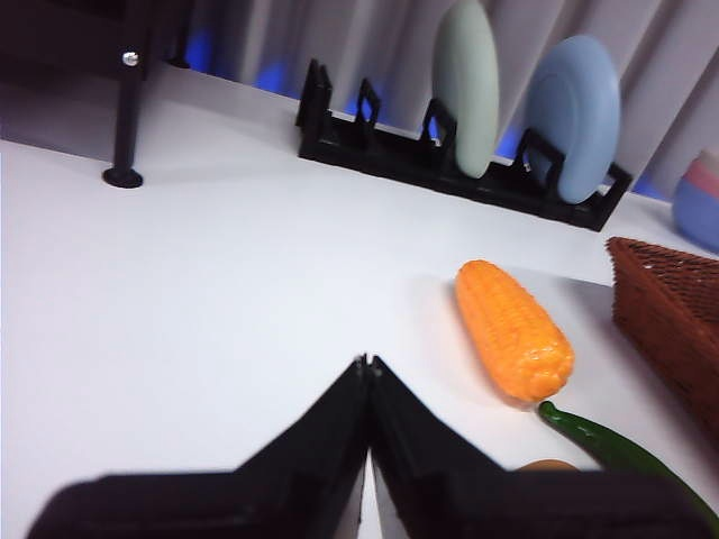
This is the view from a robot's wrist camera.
If I'm looking through this camera, how far away is the corn at (x=512, y=329)? Roughly is fine.
Looks like 31 cm.

For a two-finger grasp, how wide is the corn at (x=512, y=329)? Roughly is fine.
That'd be about 5 cm.

